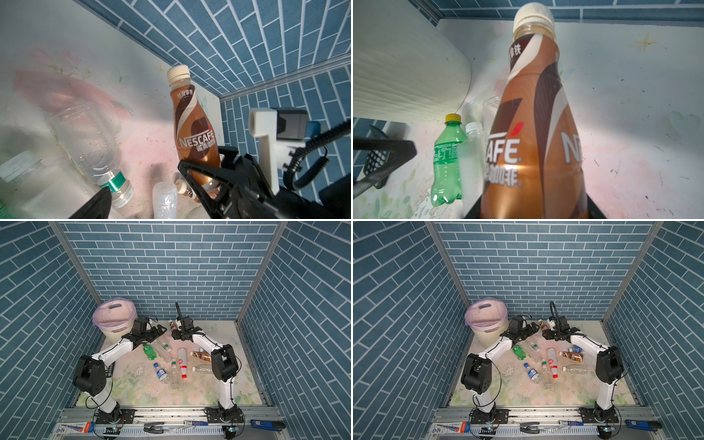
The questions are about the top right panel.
1. Estimate the distance from the camera to the brown-labelled bottle located at [534, 133].
5.4 cm
2. Is the spot at [558, 195] further back in the scene than the spot at [654, 100]? Yes or no?
No
3. Give me the depth of the spot at [610, 33].
24.6 cm
4. 40 cm — is the spot at [671, 27] closer than that to the camera? Yes or no?
Yes
5. Find the distance between the spot at [452, 164] and the camera.
23.3 cm
6. Depth to the spot at [407, 21], please.
22.2 cm
